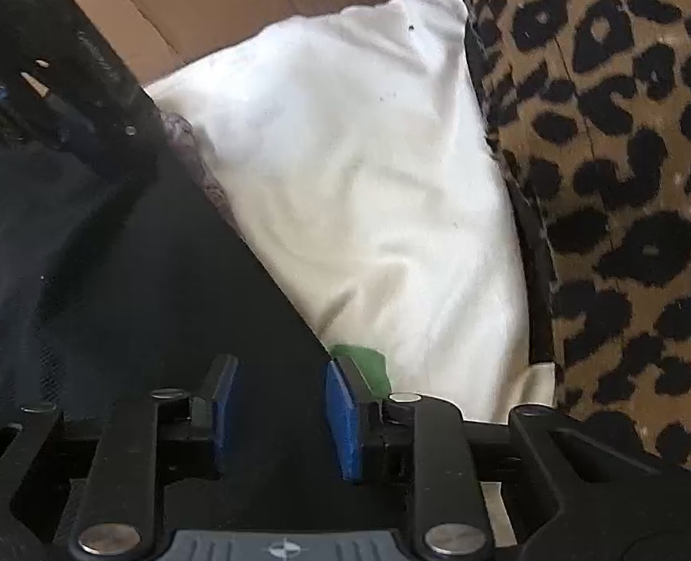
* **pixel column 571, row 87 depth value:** 6in
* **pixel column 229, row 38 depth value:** 17in
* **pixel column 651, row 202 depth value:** 6in
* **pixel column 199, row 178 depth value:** 12in
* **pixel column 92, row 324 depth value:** 10in
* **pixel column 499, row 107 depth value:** 7in
